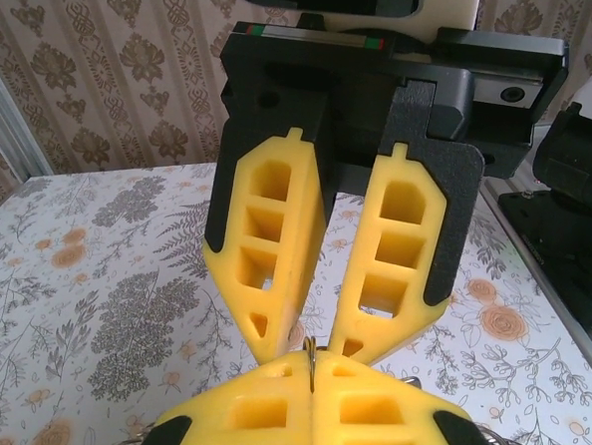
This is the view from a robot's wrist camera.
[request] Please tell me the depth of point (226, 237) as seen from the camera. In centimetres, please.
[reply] 10.7 cm.
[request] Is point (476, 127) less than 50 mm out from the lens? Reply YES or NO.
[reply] NO
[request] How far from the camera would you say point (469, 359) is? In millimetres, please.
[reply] 325 mm, roughly.
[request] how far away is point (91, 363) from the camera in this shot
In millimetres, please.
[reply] 360 mm.
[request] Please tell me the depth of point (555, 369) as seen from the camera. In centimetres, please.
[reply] Around 31.0 cm.
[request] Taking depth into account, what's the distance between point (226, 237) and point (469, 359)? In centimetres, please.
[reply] Straight line: 29.7 cm.
